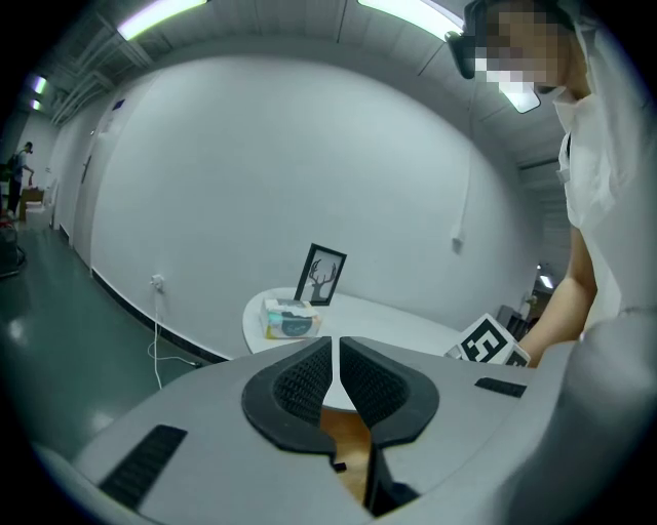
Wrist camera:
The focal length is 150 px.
Distance of the surface at [260, 378] from the lens in centimetres? No need to be exact. Digits only. -> 5
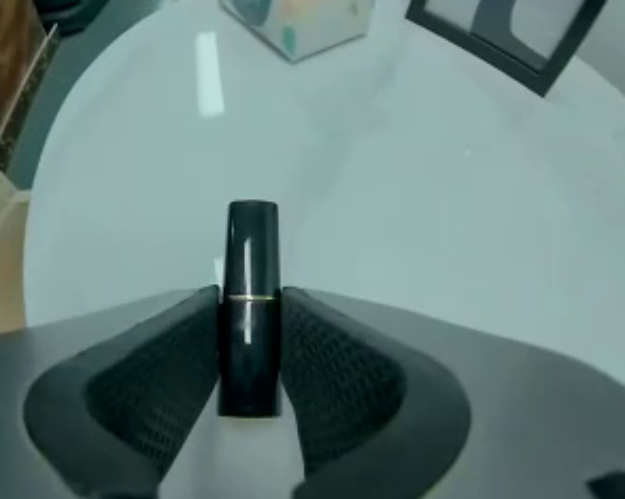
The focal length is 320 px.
Distance of the surface at [279, 294] from the lens in centimetres? No need to be exact. Digits only. -> 13
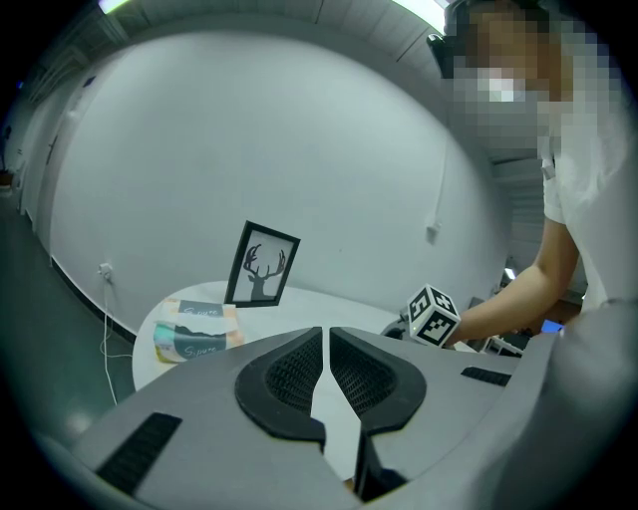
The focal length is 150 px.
Distance of the surface at [428, 304] from the lens in centimetres? No need to be exact. Digits only. -> 21
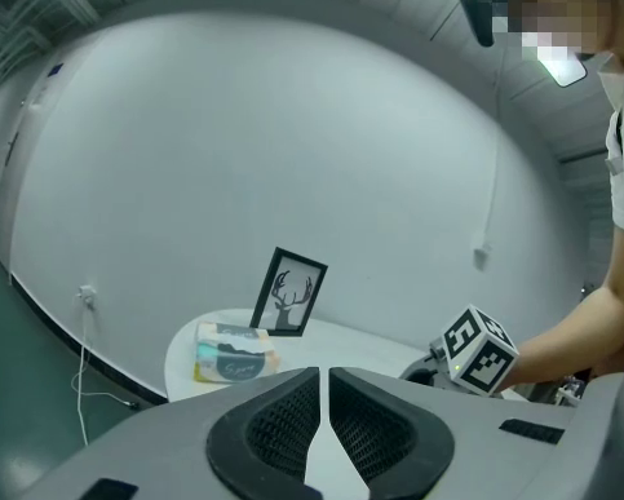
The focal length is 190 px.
Distance of the surface at [355, 260] from the lens in centimetres? No need to be exact. Digits only. -> 75
